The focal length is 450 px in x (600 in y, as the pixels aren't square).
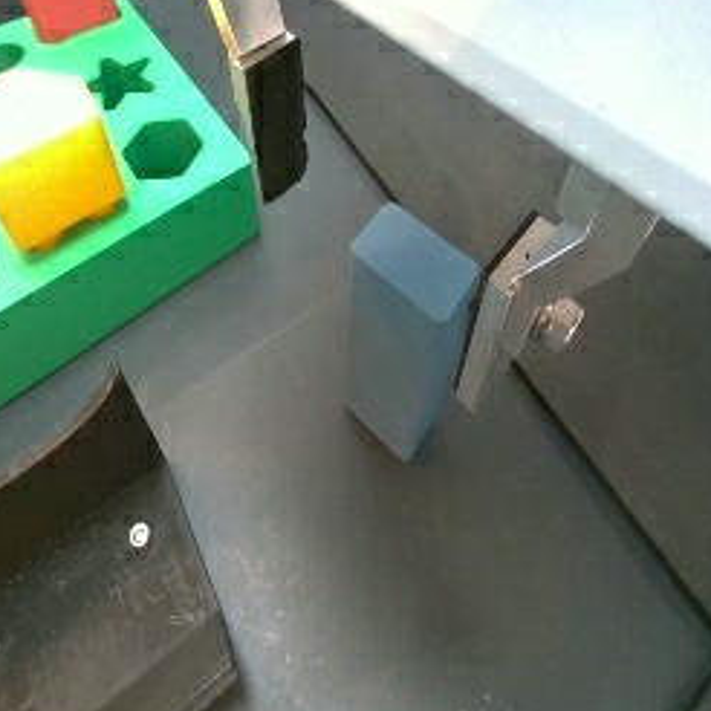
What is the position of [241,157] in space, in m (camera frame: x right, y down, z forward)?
(-0.076, -0.099, 0.299)

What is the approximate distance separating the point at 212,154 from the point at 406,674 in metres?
0.260

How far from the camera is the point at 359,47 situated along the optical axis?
376 mm

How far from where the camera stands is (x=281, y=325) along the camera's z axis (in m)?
0.303

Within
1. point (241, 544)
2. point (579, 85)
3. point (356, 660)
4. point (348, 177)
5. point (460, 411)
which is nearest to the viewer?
point (579, 85)

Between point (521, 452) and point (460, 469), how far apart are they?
3.9cm

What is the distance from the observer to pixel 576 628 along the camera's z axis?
0.231 meters

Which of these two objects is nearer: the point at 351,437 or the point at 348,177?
the point at 351,437

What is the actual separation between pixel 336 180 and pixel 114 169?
0.170m

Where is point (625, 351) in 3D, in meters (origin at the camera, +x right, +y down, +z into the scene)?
(0.151, -0.002, 0.254)

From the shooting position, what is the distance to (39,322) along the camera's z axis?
254mm

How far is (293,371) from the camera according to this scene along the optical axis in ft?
0.945

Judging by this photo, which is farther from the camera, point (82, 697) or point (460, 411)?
point (460, 411)

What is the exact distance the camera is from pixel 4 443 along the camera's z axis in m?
0.256

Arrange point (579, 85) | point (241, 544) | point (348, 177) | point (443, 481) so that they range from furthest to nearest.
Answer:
point (348, 177) > point (443, 481) > point (241, 544) > point (579, 85)

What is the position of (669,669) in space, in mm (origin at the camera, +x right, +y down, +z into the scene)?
(156, 117, 226)

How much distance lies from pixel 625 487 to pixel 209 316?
265mm

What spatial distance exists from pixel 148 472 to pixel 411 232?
171 millimetres

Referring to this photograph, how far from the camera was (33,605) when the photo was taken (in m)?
0.215

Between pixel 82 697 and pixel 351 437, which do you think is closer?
pixel 82 697

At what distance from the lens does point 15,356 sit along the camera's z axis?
255 millimetres

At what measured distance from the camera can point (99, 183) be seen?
250mm

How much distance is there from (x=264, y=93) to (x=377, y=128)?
0.246m
